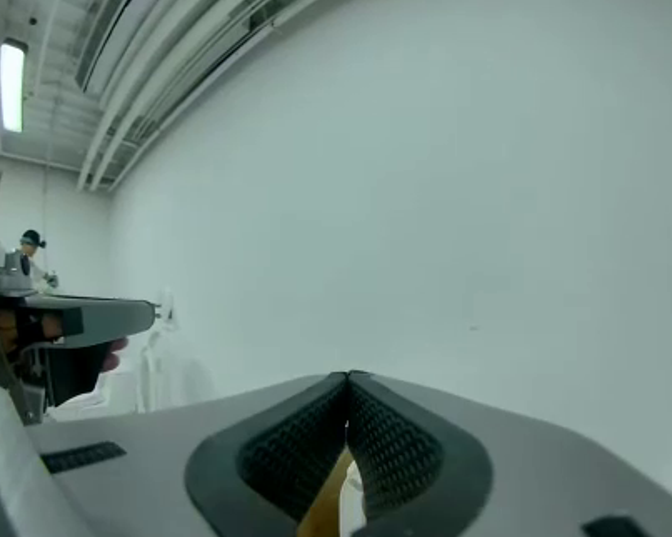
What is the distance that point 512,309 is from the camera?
0.57m

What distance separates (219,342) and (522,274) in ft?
4.26

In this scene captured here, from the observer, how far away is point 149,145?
6.964 ft

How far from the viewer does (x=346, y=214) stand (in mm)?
845

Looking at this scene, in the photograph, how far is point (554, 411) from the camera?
48.5 centimetres

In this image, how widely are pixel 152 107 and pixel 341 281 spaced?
2208mm

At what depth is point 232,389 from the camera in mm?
1140

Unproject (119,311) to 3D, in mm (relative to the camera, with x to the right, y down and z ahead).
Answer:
(-154, 33, 149)

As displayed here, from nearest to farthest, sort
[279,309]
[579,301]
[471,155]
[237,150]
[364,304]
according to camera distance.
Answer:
[579,301], [471,155], [364,304], [279,309], [237,150]

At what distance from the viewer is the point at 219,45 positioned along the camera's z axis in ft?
3.92

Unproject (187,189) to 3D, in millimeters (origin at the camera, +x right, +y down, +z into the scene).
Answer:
(-999, -510, 1503)

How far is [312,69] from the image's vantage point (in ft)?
3.20

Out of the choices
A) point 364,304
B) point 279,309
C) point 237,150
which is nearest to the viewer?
point 364,304

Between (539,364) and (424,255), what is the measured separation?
430 millimetres

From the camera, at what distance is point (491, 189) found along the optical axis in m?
0.60

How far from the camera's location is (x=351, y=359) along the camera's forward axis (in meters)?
0.81

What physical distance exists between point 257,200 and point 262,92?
0.65 metres

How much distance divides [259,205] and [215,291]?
1.652ft

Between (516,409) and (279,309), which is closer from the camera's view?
(516,409)

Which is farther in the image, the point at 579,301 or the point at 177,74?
the point at 177,74

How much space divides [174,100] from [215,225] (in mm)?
1393

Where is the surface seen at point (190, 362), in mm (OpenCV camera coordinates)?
(-858, 570, 1364)

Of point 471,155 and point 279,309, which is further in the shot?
point 279,309
